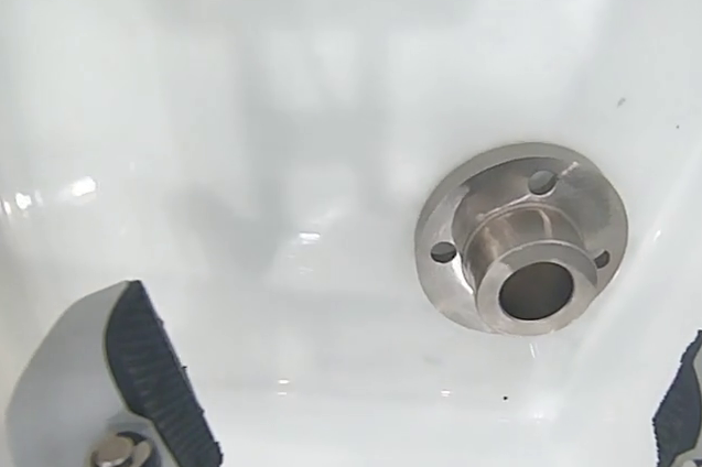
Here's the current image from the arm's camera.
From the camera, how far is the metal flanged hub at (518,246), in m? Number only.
0.123
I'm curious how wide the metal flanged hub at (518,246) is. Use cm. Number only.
5.8
